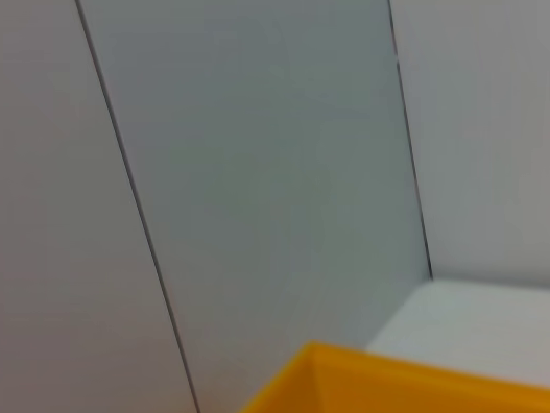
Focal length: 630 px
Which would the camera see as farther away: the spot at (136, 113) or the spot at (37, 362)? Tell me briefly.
It would be the spot at (136, 113).

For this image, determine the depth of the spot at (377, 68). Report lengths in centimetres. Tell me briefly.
Somewhere near 69.3 cm.

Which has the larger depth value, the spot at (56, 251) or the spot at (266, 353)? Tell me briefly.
Looks like the spot at (266, 353).

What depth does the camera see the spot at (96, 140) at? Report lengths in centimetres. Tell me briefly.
That's 39.8 cm.

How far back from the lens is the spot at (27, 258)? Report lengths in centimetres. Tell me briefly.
Estimated at 36.1 cm.

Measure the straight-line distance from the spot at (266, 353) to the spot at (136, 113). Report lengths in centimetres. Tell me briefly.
I'd say 23.4 cm.

